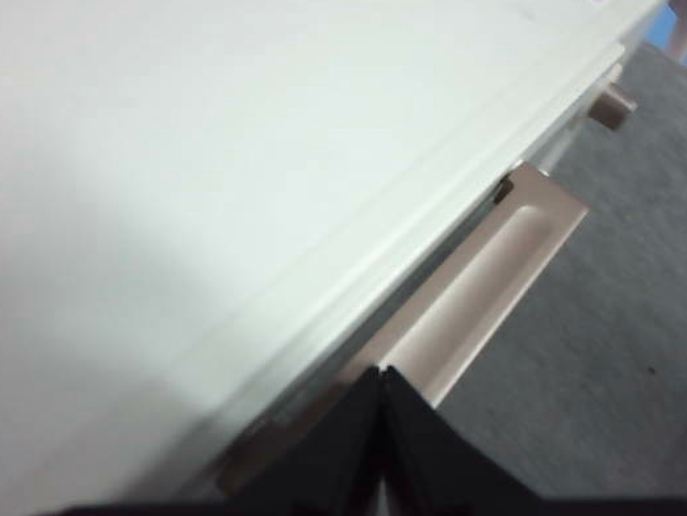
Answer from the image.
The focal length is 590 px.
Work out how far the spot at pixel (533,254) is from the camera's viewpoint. 156mm or so.
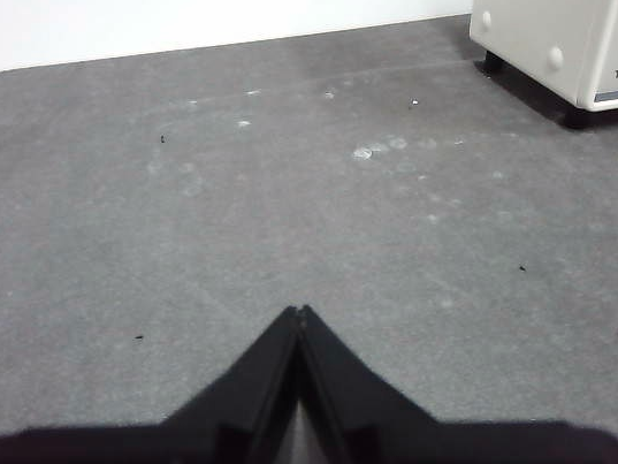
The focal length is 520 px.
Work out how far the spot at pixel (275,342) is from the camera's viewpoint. 108mm or so.
